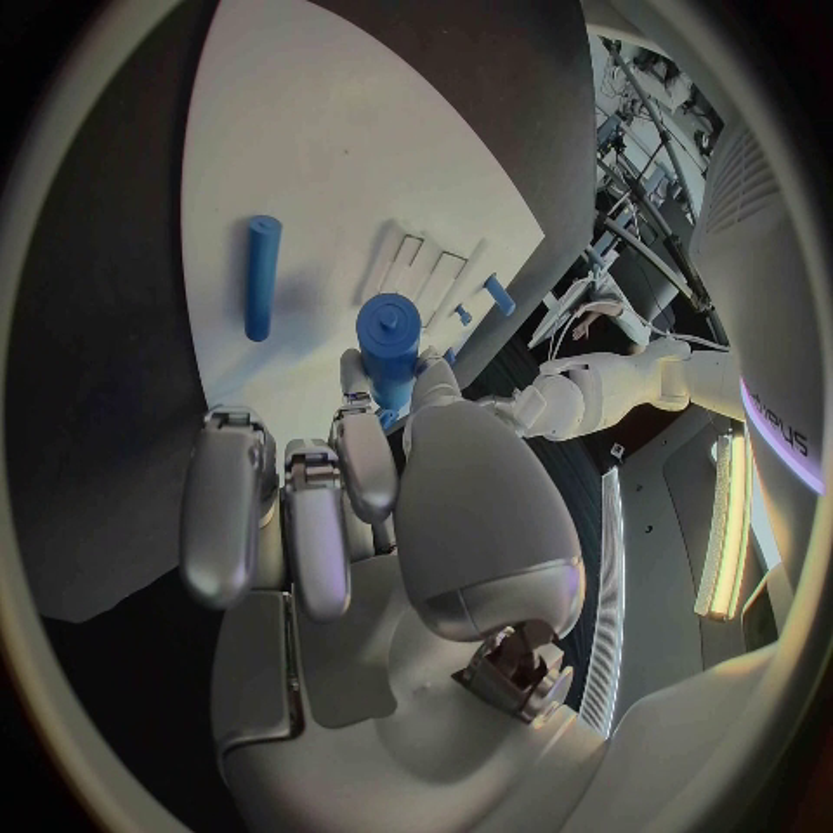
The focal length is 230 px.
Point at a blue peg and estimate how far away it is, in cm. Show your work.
Position in the image: (261, 280)
Edge pixels: (258, 341), (265, 216)
Size in the image = sqrt((265 - 258)**2 + (341 - 216)**2) = 125 px
Real size ~ 4.9 cm
Depth = focal length * real size / size in the image = 230 * 4.9 / 125 = 9.0 cm
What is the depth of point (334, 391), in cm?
23.0
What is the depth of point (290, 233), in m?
0.089
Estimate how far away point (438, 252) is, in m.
0.144
